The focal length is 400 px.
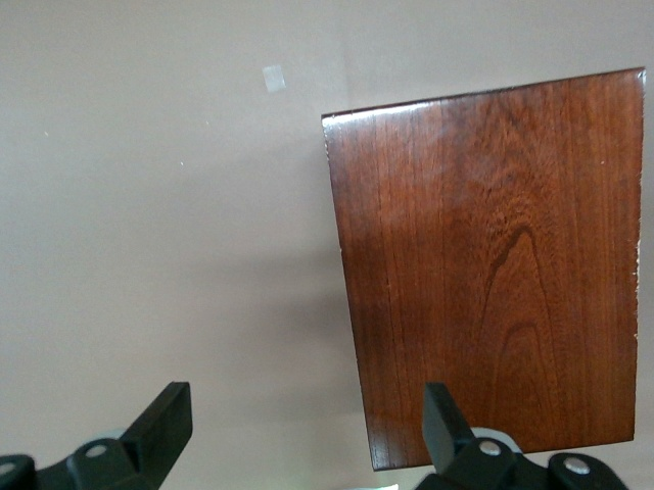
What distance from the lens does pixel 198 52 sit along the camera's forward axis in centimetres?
50.0

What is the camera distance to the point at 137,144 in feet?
1.729

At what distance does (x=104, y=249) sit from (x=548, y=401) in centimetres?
57.8

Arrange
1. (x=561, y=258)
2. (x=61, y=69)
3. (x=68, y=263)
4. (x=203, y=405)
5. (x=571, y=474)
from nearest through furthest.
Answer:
(x=571, y=474) < (x=561, y=258) < (x=61, y=69) < (x=68, y=263) < (x=203, y=405)

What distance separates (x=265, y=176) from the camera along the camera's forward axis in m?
0.534

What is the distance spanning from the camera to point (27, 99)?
517 millimetres

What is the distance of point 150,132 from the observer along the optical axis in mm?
523

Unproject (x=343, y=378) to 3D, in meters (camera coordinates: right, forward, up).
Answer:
(0.021, 0.600, -0.195)

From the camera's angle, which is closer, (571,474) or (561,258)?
(571,474)

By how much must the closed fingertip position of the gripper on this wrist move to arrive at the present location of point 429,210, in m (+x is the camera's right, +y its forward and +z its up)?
(0.094, 0.167, 0.095)

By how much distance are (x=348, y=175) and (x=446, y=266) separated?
0.115m

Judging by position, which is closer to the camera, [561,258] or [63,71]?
[561,258]

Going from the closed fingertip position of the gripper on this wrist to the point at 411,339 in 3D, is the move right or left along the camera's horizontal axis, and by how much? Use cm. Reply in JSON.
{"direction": "right", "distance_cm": 8.4}

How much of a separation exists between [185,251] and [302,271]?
0.552 ft

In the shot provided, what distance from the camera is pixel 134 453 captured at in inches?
4.54

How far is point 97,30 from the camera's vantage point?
49.6cm

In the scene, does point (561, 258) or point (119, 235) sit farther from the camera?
point (119, 235)

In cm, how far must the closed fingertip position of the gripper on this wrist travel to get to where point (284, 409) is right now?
48.9

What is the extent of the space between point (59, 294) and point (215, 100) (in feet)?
1.196

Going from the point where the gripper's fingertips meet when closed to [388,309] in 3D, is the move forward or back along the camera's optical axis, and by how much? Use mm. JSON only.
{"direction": "forward", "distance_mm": 187}

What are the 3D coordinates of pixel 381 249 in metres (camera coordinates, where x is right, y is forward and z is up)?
(0.044, 0.340, 0.000)

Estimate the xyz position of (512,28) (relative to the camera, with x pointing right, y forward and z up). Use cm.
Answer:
(22.8, 49.0, 27.7)

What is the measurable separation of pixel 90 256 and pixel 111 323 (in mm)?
103

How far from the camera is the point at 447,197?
32.9 centimetres

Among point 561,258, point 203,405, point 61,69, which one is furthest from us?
point 203,405

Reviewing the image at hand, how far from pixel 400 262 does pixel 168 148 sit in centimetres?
36.5

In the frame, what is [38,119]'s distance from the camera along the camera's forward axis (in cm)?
52.2
